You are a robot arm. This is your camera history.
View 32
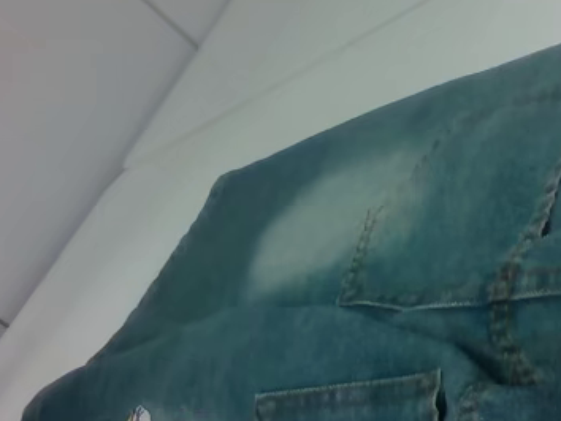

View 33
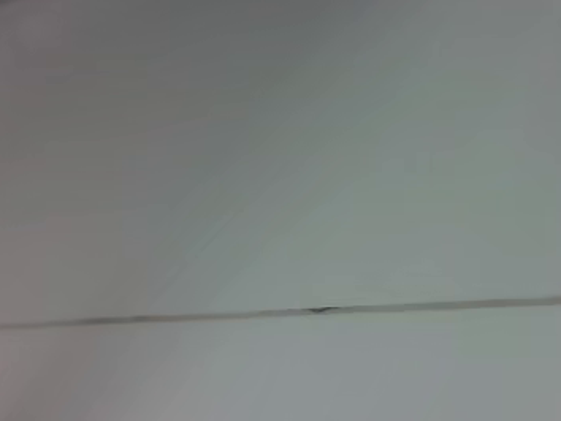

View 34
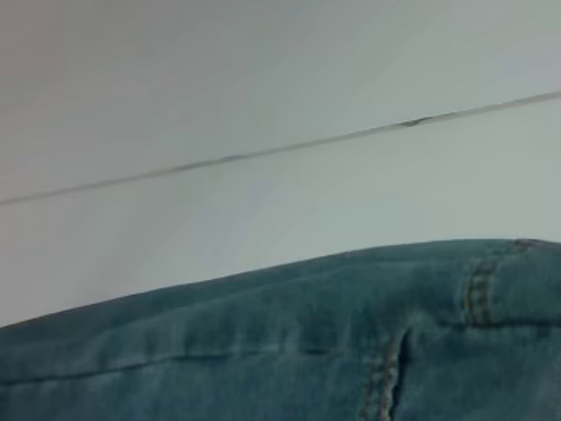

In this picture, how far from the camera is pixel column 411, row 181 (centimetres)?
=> 41.5 centimetres
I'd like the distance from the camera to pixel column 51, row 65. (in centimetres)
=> 80.5 centimetres
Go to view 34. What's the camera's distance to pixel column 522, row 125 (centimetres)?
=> 40.7 centimetres
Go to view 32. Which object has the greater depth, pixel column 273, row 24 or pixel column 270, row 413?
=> pixel column 273, row 24
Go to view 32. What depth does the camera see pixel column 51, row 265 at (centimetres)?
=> 100.5 centimetres
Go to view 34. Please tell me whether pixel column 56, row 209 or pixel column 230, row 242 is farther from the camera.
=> pixel column 56, row 209
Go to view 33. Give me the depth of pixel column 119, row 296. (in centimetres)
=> 56.1 centimetres
